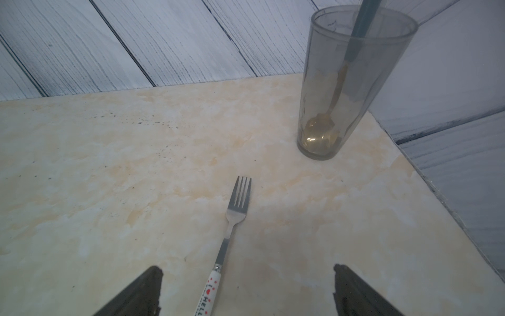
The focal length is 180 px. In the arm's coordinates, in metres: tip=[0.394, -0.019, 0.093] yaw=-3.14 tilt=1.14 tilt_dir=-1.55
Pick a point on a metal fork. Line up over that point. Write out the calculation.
Metal fork: pixel (236, 213)
Going straight down, the gripper lands at: (253, 286)
Gap right in the picture: about -0.019 m
Gap up in the picture: about 0.063 m
Picture right, in the arm's axes = (cos(yaw), sin(yaw)) = (cos(-3.14), sin(-3.14)) = (-1.000, -0.002)
Picture up, in the arm's axes = (-sin(yaw), cos(yaw)) = (0.002, -1.000)
Move = gap right * picture right + gap up * picture up = -0.019 * (-1.000, -0.002) + 0.063 * (0.002, -1.000) = (0.019, -0.063) m
Goal = tip + move = (0.394, -0.019) + (0.019, -0.063) = (0.413, -0.082) m
Length of the move = sqrt(0.019^2 + (-0.063)^2) = 0.066 m
Lined up already (within 0.02 m)? 0.066 >= 0.02, so no
